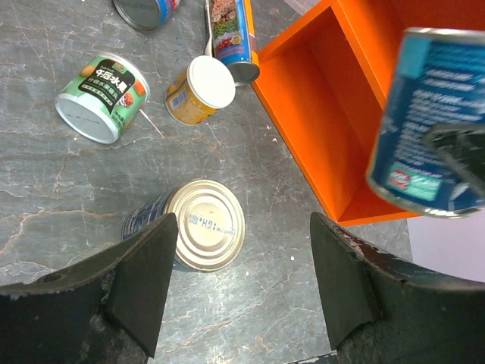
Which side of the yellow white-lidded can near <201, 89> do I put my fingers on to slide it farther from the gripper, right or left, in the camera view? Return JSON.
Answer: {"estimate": "right"}
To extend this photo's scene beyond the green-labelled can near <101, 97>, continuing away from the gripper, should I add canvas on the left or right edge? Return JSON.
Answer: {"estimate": "left"}
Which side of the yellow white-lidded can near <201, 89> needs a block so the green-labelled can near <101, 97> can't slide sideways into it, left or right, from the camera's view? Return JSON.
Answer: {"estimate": "left"}
